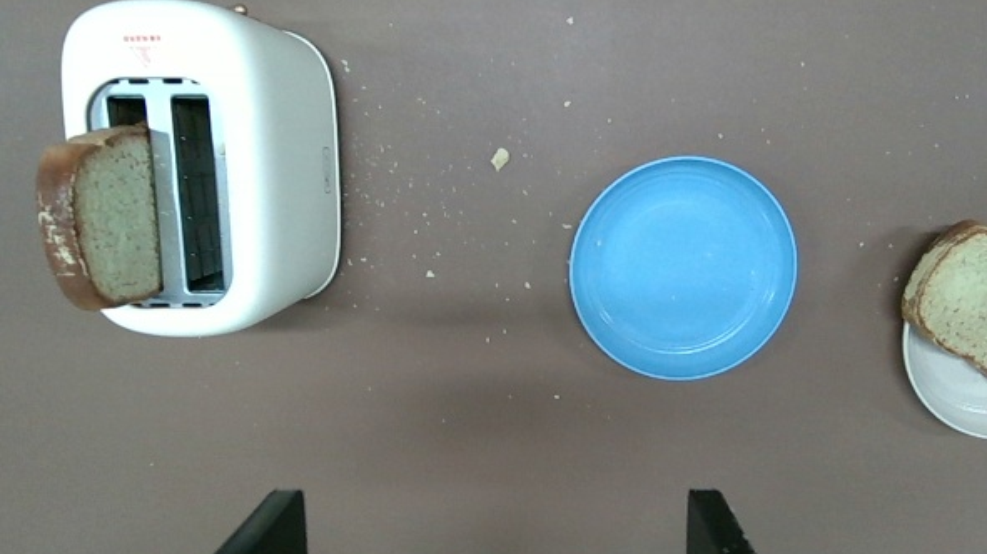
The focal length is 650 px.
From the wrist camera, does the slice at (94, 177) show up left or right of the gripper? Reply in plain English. Looks like left.
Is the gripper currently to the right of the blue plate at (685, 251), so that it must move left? no
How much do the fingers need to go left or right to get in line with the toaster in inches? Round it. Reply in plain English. Looks like 7in left.
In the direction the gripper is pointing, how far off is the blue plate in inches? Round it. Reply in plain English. The blue plate: 16in.
